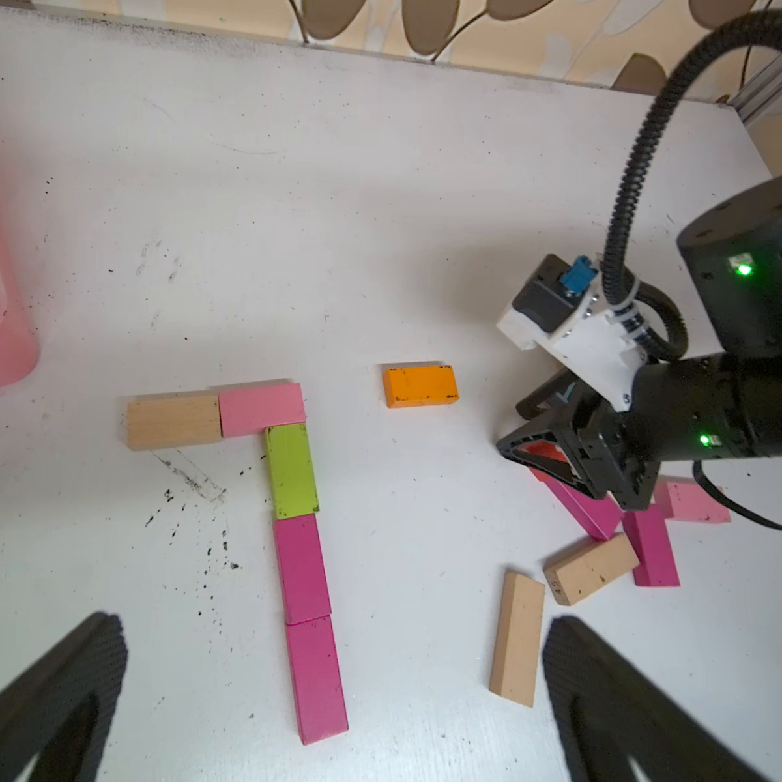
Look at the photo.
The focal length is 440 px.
Estimate how much forward motion is left before the fingertips draw even with the pink block at pixel (310,637). Measure in inches. A rough figure will do. Number only.
5
What's the approach-axis offset to the wood block at pixel (519,637) from the fingertips, in inches? A rough figure will do. Number only.
5
If I want the fingers aimed exactly at the pink block at pixel (310,637), how do I shift them without going forward, in inches? A rough figure will do. Number only. Count right and up as positive.
(-1, -6)
With respect to the gripper, is the wood block at pixel (519,637) located on the left or on the right?
right
